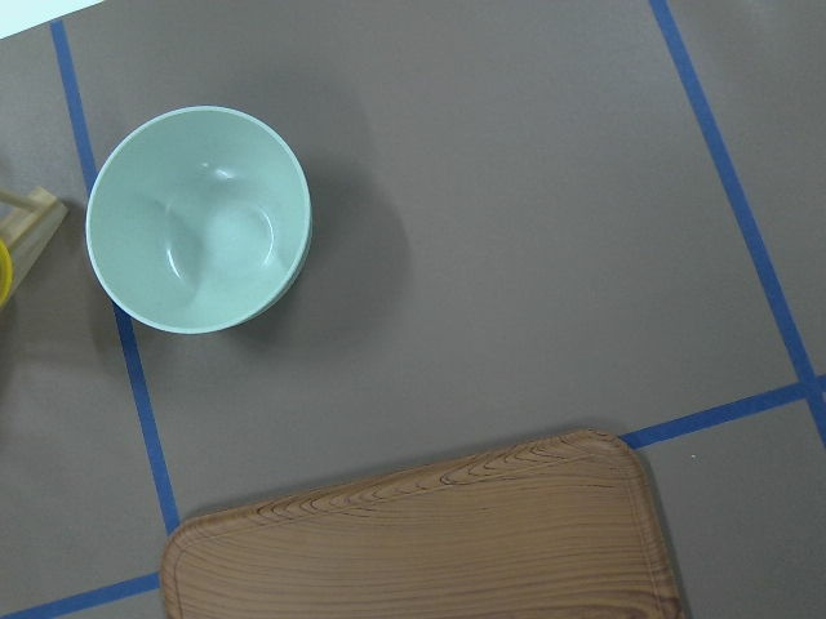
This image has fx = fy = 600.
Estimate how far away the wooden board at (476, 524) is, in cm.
35.9
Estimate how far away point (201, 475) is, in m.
0.39
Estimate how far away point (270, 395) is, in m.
0.39
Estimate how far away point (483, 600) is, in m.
0.34
